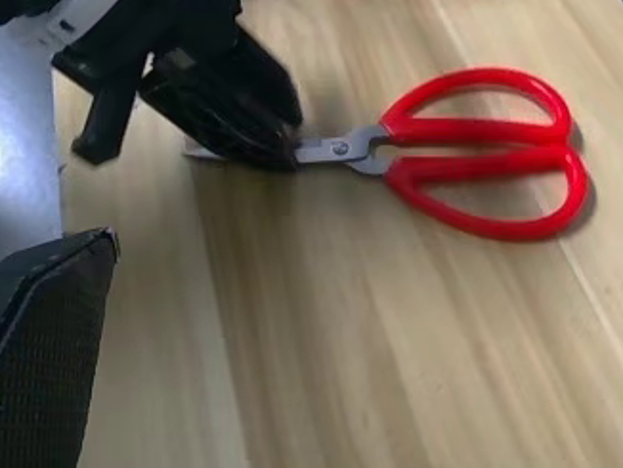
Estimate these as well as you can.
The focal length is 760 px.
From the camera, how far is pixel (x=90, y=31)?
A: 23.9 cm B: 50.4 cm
A: 23.9 cm
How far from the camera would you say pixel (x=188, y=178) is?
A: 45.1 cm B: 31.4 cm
B: 31.4 cm
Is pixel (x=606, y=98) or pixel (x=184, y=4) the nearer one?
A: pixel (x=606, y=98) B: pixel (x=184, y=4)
B: pixel (x=184, y=4)
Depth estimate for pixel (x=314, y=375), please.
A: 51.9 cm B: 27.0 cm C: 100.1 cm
B: 27.0 cm
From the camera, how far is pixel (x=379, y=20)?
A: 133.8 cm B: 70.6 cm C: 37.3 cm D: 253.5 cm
C: 37.3 cm
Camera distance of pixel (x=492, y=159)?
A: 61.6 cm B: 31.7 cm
B: 31.7 cm
